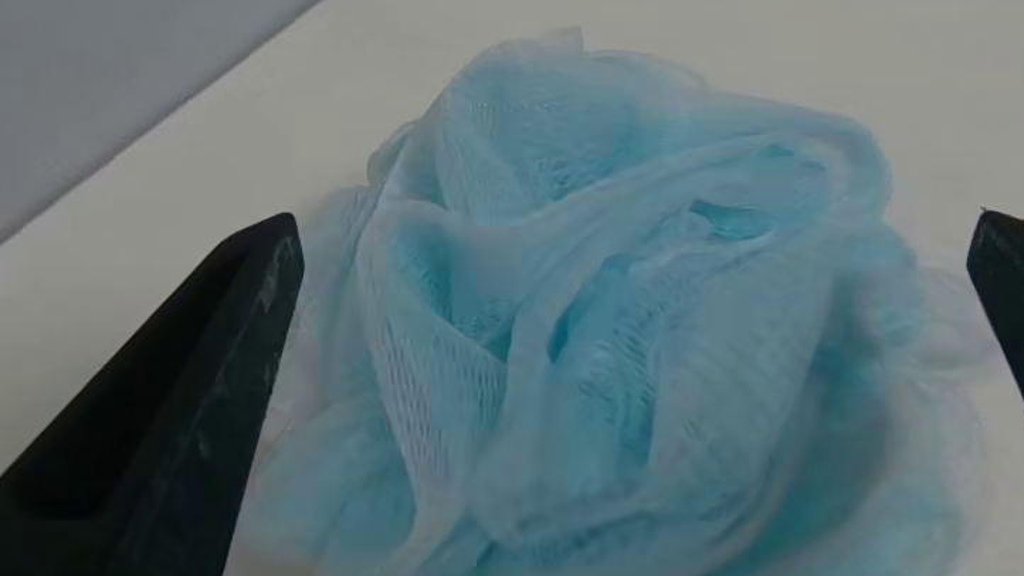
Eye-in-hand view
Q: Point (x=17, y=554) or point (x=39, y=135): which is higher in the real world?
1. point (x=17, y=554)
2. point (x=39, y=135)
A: 1. point (x=17, y=554)
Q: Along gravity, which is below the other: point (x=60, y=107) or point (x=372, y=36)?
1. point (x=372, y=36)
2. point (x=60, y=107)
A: 1. point (x=372, y=36)
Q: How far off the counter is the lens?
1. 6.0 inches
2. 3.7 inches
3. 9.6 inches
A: 3. 9.6 inches
